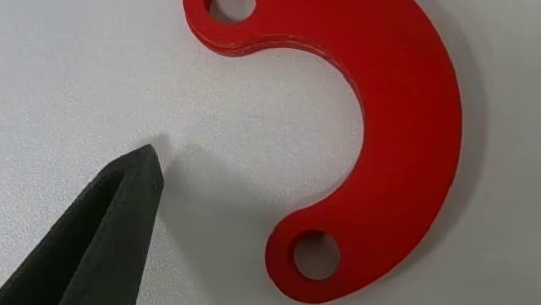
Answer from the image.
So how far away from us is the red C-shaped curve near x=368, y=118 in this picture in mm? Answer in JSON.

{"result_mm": 122}

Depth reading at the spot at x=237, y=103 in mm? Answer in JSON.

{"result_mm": 133}

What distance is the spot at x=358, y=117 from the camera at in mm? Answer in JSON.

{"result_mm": 129}

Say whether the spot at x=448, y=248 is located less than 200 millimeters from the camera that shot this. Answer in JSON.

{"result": true}

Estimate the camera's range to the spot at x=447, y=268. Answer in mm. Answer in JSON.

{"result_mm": 124}

